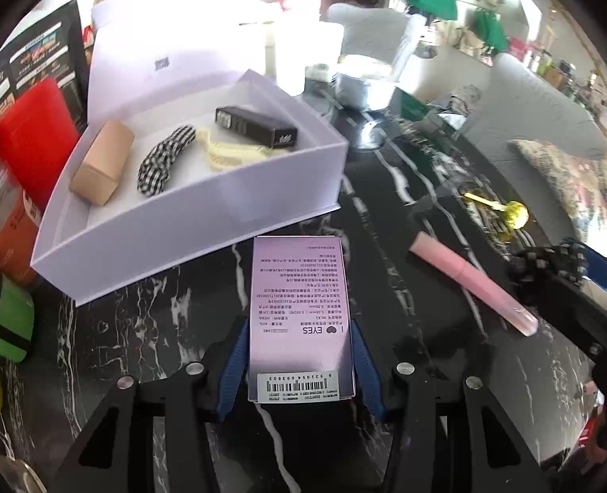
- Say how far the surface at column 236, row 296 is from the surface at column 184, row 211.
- 2.3 inches
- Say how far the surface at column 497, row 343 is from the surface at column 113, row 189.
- 13.3 inches
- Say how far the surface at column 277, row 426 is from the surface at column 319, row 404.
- 1.0 inches
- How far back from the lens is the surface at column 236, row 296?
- 5.5 inches
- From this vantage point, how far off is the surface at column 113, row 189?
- 6.5 inches
